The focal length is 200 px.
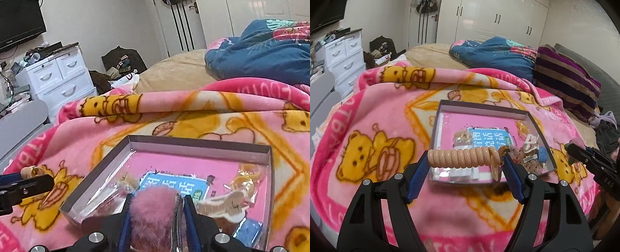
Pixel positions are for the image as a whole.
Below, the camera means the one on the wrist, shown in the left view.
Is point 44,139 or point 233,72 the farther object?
point 233,72

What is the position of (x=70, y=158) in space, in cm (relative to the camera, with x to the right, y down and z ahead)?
(-22.3, 8.1, 48.0)

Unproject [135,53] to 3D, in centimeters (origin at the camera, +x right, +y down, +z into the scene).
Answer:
(-24.3, -91.0, 229.7)

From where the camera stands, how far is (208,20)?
7.425ft

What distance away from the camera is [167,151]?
40.3 centimetres

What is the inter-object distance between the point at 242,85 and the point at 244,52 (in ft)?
0.598

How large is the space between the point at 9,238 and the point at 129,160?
1.072 feet

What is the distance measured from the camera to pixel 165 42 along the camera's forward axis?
10.794 ft

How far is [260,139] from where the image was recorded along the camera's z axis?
36.5 centimetres

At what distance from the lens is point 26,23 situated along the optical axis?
1232 millimetres

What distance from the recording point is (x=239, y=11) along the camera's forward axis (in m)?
2.011

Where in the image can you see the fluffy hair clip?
(154, 220)

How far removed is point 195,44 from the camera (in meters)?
3.033

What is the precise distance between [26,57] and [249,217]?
1.760 m

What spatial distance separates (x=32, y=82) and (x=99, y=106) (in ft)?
3.199

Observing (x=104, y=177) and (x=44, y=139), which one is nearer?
(x=104, y=177)

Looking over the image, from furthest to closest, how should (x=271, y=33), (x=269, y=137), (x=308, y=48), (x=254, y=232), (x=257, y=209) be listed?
(x=271, y=33)
(x=308, y=48)
(x=269, y=137)
(x=257, y=209)
(x=254, y=232)

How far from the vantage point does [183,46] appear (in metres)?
3.174
